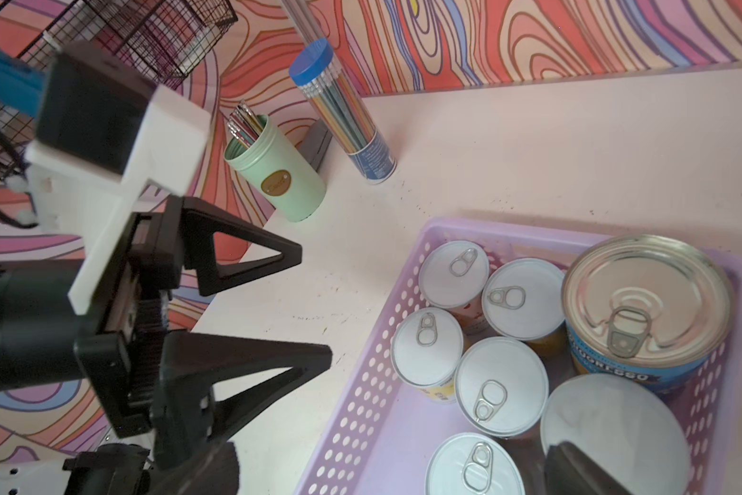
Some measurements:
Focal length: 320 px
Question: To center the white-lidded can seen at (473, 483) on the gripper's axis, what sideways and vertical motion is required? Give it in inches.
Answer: It's 2.3 inches to the right and 6.0 inches down in the gripper's frame.

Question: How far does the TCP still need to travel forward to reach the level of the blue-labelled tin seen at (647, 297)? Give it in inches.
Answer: I'd say 4.6 inches.

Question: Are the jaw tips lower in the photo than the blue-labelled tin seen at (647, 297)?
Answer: Yes.

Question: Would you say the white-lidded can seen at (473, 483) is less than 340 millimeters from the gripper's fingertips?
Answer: yes

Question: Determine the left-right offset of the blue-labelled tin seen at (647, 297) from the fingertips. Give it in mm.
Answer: Just about 159 millimeters to the right.

